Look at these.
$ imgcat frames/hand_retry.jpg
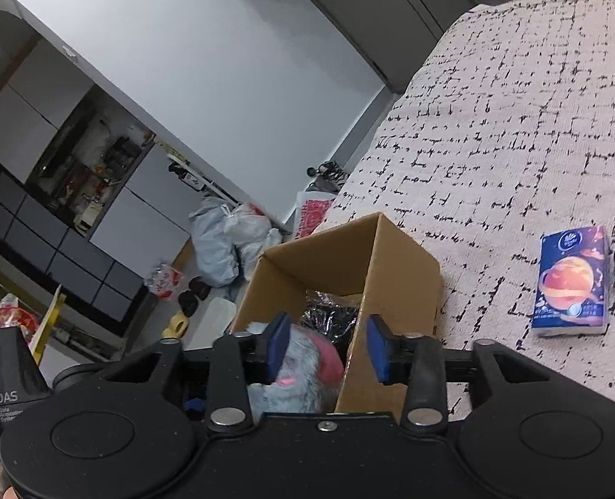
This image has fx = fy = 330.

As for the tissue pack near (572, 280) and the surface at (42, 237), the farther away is the surface at (42, 237).
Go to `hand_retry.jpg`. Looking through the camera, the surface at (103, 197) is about 2.25 m away.
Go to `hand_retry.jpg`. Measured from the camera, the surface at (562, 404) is 0.05 m away.
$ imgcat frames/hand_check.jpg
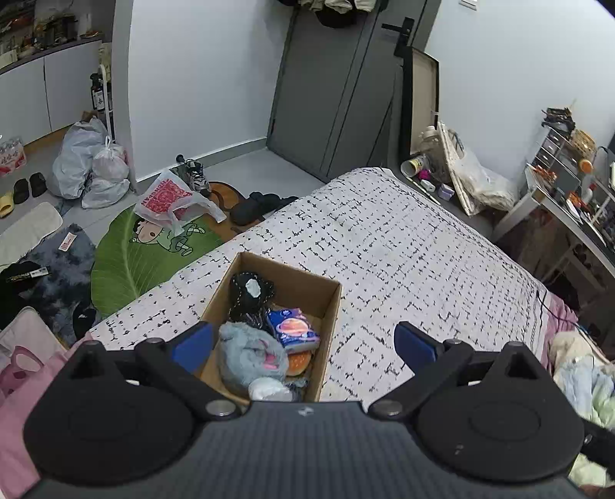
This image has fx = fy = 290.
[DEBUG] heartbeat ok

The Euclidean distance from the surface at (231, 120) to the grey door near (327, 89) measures 0.56 m.
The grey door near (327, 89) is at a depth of 1.36 m.
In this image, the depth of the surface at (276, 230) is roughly 0.58 m.
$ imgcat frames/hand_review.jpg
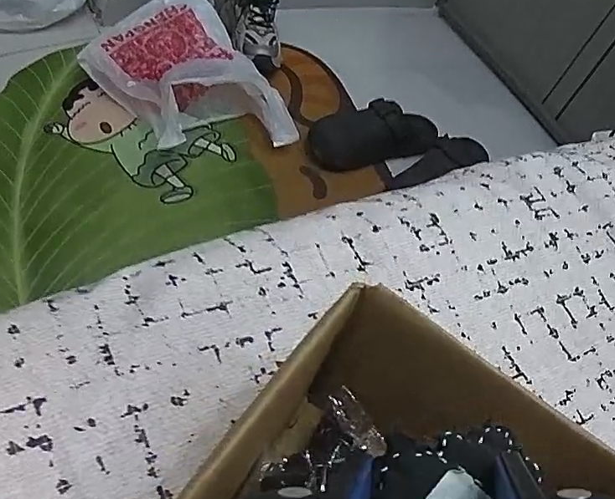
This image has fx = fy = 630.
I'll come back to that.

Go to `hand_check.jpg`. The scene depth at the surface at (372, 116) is 1.29 m.
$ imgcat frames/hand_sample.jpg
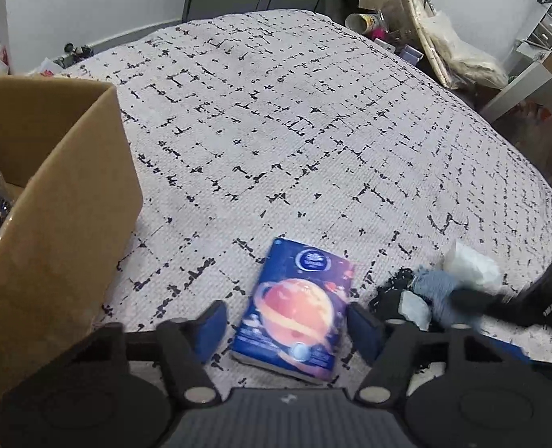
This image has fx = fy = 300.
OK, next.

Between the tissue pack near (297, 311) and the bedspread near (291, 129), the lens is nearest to the tissue pack.
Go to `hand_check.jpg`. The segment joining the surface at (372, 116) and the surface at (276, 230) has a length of 1.04 m.
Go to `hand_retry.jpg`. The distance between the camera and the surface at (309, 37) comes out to 1.34 m.
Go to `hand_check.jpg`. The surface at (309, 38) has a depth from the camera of 1.24 m.
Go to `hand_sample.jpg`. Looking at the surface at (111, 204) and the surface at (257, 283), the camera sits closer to the surface at (111, 204).
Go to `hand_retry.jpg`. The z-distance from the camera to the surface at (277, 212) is 1.47 m.
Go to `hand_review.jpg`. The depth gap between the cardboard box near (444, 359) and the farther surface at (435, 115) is 1.09 m.
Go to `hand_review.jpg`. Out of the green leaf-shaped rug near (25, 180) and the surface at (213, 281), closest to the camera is the surface at (213, 281).
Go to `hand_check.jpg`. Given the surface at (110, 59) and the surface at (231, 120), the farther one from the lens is the surface at (231, 120).
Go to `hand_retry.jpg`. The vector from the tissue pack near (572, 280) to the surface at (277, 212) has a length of 1.35 m.
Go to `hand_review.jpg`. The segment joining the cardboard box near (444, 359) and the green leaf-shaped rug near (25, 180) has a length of 0.85 m.
